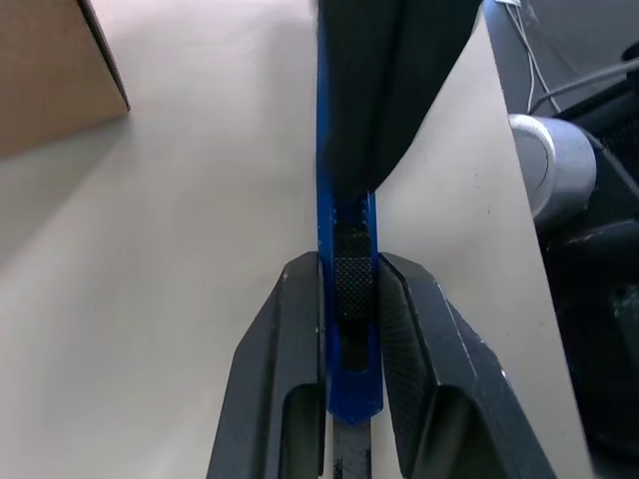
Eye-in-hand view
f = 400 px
How do pixel (164,418) and pixel (489,114) compare, which is closer to the camera?
=> Pixel (164,418) is the nearer one.
So how far is pixel (33,231) from the blue cutter @ (346,248)?
=> About 8.3 centimetres apart.
What's the range from the camera to pixel (102,259)?
=> Its depth is about 10.3 centimetres.
